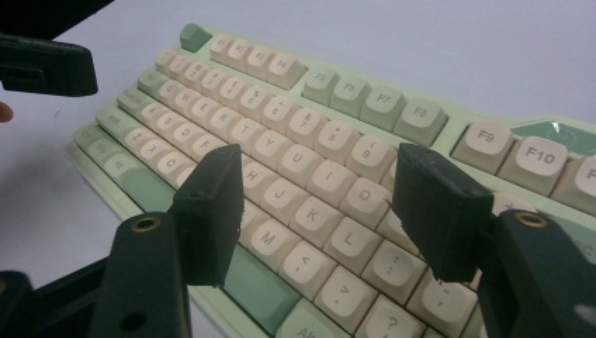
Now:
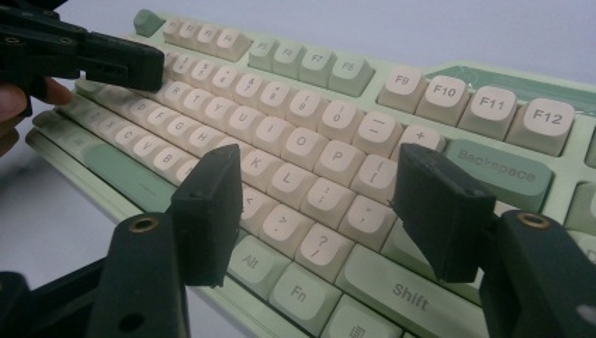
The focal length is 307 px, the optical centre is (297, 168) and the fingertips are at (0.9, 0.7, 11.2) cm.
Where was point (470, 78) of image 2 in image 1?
[568, 139]
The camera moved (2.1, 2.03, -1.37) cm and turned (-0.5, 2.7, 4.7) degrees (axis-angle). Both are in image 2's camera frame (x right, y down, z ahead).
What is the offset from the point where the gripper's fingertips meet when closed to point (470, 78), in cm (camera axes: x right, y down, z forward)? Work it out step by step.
In image 1: (568, 139)
Lens distortion: small
With the camera's turn undone = (568, 139) rotated by (0.5, -2.7, -4.7) degrees = (540, 117)
Shift in x = 540 - 470 = 70 px
Pixels from centre = 540 - 297 = 243 px
Depth = (focal length * move right - pixels from centre * move ahead) / shift = (307 * 2.1 - 243 * (-1.37)) / 70 = (644.7 - (-332.91)) / 70 = 977.61 / 70 = 14.0 cm
Right of the camera = (x - centre x) * depth / focal length = (470 - 297) * 14.0 / 307 = 7.9 cm
Down from the camera = (y - centre y) * depth / focal length = (78 - 168) * 14.0 / 307 = -4.1 cm
From the fingertips = (right, down, depth) - fingertips = (7.9, -4.1, 14.0) - (0.9, 0.7, 11.2) = (7.0, -4.8, 2.8) cm
Between the fingers? no
